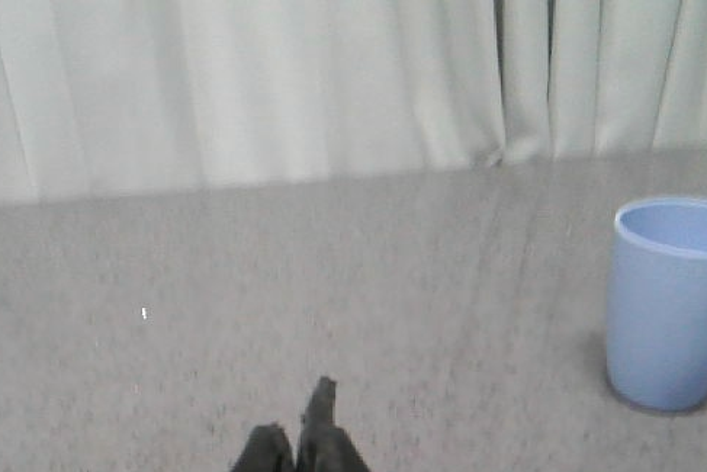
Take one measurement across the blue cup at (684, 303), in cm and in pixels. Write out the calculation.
Real size ~ 12.3 cm
Opposite edges: (674, 410), (695, 197)
Size in pixels = sqrt((695 - 674)**2 + (410 - 197)**2) = 214 px
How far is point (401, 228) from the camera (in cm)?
68.0
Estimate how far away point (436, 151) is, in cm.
81.9
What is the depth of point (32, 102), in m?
0.737
